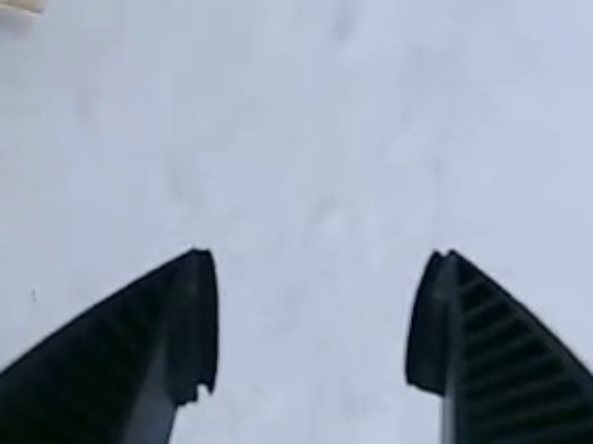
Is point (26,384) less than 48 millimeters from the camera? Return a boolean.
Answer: False
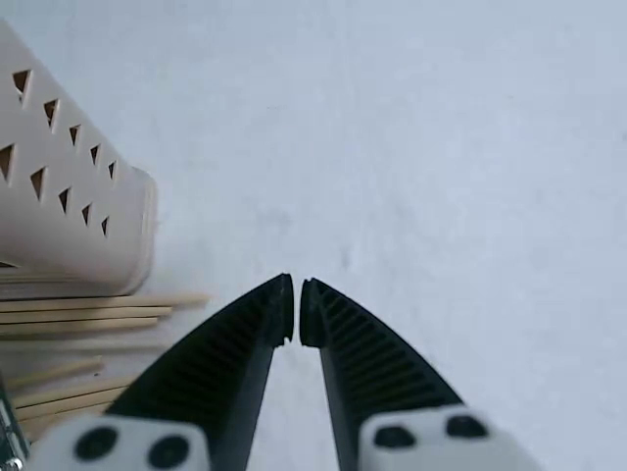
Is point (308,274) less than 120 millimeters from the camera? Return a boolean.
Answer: False
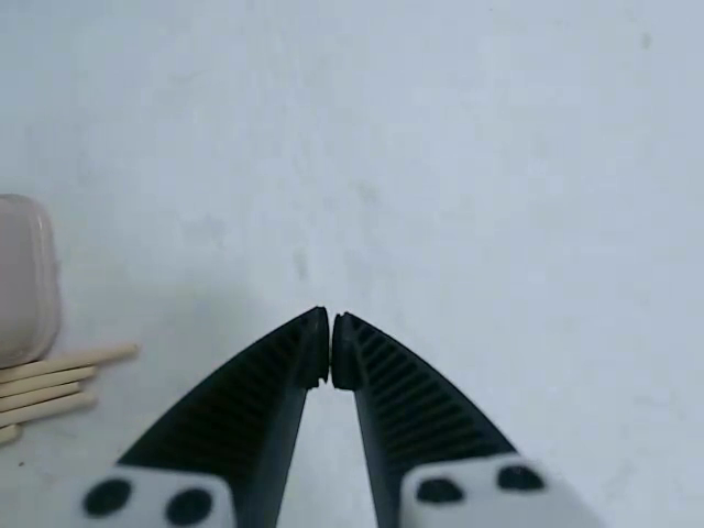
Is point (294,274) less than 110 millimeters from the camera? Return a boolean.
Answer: False
